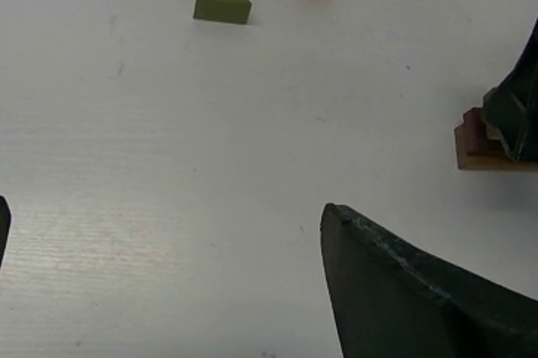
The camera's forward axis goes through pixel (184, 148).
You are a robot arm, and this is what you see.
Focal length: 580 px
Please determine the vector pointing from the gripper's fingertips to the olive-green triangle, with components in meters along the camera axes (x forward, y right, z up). 0.244, 0.032, 0.115
